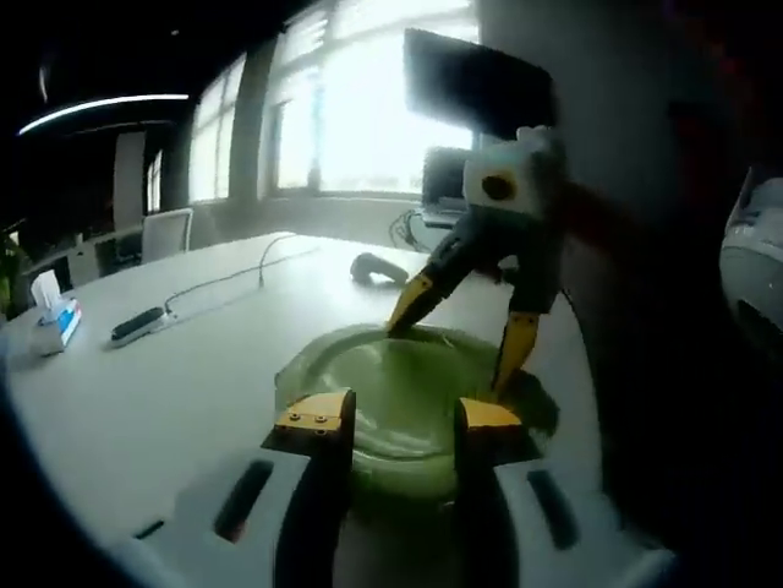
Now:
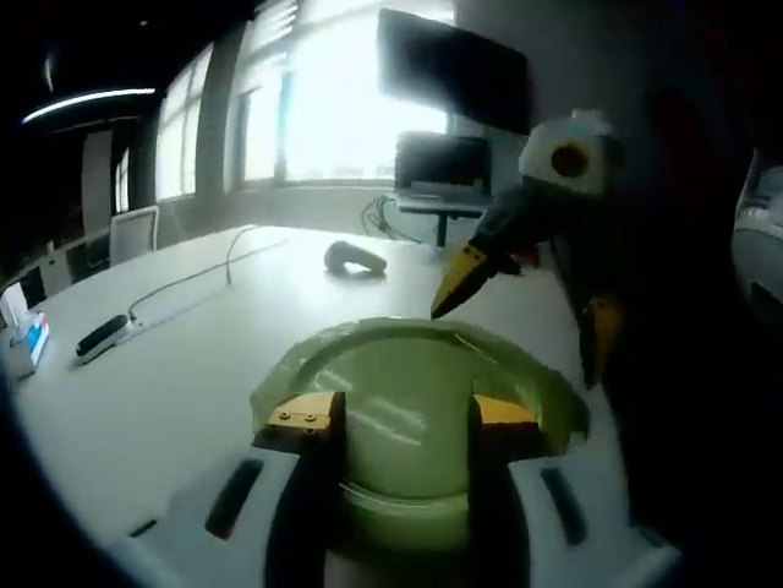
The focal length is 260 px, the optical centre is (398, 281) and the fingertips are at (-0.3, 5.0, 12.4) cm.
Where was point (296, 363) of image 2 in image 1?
[308, 359]
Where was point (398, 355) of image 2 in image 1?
[397, 356]
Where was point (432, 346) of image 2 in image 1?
[426, 349]
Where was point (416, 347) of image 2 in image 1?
[413, 349]
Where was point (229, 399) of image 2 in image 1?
[253, 389]
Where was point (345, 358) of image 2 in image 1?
[351, 356]
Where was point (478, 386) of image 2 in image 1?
[465, 389]
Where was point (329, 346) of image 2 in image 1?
[337, 344]
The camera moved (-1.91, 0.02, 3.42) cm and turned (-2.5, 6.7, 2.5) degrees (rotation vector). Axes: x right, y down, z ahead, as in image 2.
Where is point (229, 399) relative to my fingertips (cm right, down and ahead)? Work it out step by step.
Match in image 1: (253, 389)
Lens distortion: too large to triangulate
Estimated depth ≈ 17.9 cm
Right of the camera ≈ -15.2 cm
Down from the camera ≈ 10.6 cm
From the fingertips = (right, down, depth) − fingertips = (-15.2, 10.6, 17.9) − (-0.3, 5.0, 12.4) = (-14.9, 5.6, 5.5) cm
Would closing now pinch that exact spot? no
